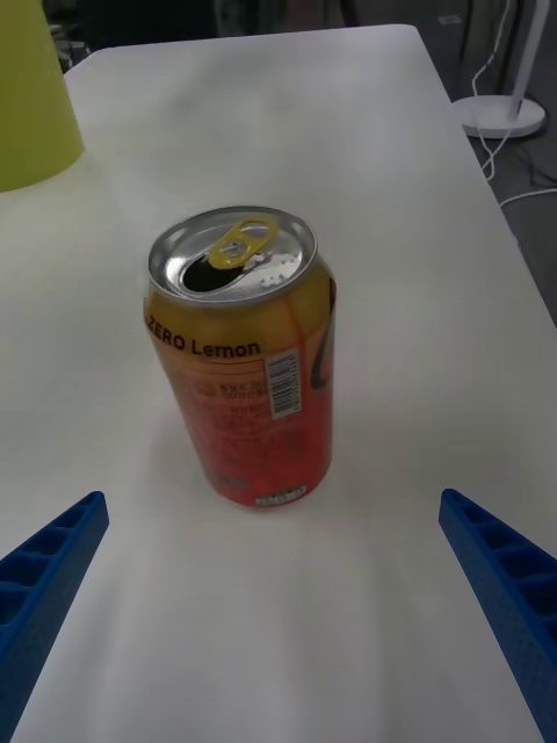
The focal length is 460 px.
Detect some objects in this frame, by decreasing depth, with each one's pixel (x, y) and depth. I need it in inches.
1. white stand: [497, 117], 86.1 in
2. yellow-green container: [41, 137], 18.8 in

